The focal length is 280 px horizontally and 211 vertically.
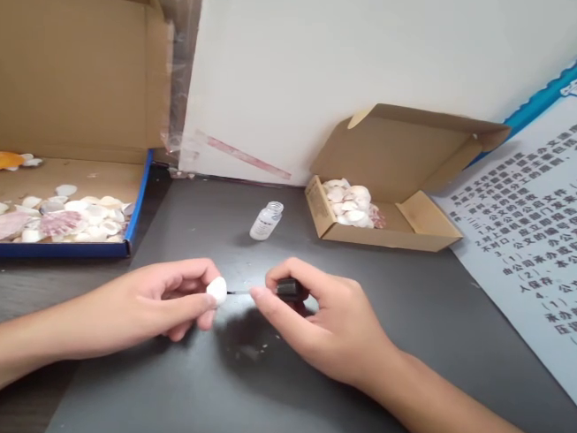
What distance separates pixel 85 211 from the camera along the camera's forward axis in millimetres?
248

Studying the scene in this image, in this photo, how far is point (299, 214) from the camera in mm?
401

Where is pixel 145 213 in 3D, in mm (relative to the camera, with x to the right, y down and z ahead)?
(-170, -4, 307)

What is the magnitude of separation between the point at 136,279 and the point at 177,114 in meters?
0.253

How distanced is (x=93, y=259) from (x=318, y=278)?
0.215 meters

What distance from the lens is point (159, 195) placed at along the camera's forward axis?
1.110ft

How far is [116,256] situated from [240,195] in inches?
7.55

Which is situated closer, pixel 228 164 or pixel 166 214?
pixel 166 214

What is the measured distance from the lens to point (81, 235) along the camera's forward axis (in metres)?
0.226

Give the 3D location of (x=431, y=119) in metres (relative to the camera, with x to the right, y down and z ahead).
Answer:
(0.155, -0.144, 0.336)

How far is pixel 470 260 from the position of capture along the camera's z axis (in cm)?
41.9

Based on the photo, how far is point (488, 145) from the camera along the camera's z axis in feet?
1.253

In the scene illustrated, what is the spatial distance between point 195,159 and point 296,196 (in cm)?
16.7

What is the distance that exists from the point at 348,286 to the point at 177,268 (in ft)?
0.405

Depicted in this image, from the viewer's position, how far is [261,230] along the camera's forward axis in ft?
1.039

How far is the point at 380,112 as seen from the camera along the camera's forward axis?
318mm

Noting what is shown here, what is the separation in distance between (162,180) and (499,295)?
17.82 inches

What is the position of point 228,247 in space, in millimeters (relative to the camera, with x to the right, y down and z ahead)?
(-70, 48, 317)

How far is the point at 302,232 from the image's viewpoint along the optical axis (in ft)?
1.218
